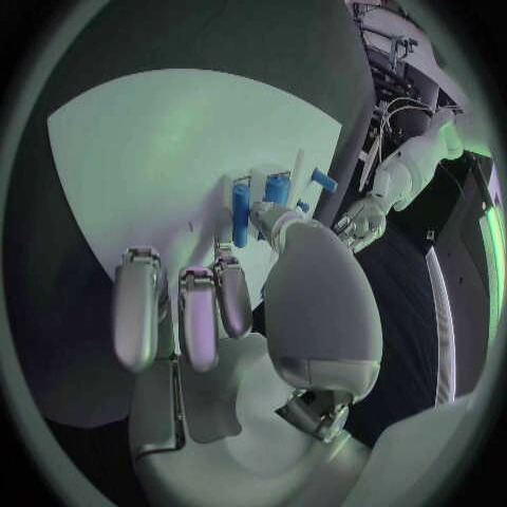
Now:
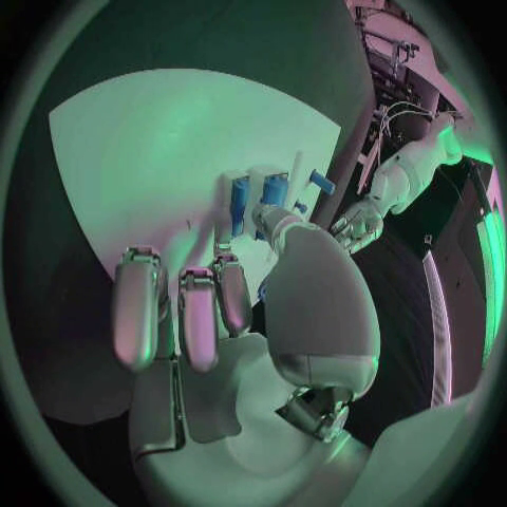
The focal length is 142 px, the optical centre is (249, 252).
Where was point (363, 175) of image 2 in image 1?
[365, 173]
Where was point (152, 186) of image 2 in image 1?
[153, 188]
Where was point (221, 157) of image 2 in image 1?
[222, 158]
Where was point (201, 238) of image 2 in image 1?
[202, 240]
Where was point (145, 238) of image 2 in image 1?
[145, 240]
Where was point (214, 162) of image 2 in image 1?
[216, 162]
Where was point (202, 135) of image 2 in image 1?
[202, 136]
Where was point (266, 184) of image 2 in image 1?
[268, 184]
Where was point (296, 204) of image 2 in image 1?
[298, 203]
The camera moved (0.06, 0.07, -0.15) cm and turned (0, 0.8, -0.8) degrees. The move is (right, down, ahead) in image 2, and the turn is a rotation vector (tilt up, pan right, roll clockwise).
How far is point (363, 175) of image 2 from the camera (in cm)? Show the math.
Match in image 1: (365, 173)
Lens distortion: too large to triangulate
Estimated depth ≈ 118.2 cm
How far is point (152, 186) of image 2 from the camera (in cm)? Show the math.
Match in image 1: (153, 188)
Lens distortion: too large to triangulate
Estimated depth ≈ 7.9 cm
